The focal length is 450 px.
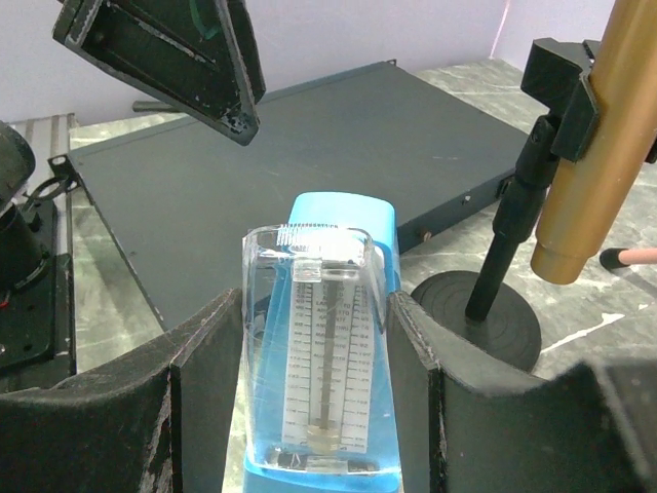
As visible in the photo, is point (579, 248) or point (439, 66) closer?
point (579, 248)

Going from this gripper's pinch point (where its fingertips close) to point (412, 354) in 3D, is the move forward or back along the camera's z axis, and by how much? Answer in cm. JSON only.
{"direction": "back", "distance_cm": 5.7}

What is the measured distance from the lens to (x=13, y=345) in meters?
0.34

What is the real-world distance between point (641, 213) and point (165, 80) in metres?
0.51

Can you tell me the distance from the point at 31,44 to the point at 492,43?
72.0 cm

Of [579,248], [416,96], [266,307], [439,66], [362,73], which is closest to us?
[266,307]

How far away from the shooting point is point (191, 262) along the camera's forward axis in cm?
35.5

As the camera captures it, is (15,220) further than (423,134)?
No

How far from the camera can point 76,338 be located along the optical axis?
1.157 ft

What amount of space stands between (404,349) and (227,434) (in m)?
0.05

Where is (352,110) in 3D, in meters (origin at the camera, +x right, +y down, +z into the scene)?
(0.029, -0.166, 0.541)

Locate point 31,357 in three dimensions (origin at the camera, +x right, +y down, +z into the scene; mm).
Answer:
(-218, 82, 328)

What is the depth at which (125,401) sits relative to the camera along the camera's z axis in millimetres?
61

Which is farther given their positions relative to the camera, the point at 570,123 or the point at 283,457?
the point at 570,123

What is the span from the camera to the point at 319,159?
0.46 metres

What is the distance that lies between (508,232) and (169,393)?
25.0cm

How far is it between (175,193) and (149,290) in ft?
0.38

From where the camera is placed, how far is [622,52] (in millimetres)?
165

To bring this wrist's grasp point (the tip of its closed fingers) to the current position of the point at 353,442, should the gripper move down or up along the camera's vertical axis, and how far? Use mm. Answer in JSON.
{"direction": "down", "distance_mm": 46}

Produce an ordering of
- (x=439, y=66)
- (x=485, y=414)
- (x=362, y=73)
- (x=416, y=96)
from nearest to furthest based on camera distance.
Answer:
(x=485, y=414) < (x=416, y=96) < (x=362, y=73) < (x=439, y=66)

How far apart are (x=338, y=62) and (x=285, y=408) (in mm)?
654

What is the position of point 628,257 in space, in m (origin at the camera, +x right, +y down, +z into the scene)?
(0.267, 0.010, 0.389)

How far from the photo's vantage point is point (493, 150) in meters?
0.48

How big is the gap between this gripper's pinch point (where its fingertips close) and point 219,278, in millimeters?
210

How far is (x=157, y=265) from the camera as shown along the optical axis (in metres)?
0.35

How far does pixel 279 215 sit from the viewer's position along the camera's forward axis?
1.313 ft

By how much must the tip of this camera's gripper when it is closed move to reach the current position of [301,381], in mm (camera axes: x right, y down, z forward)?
(-5, 24, -11)
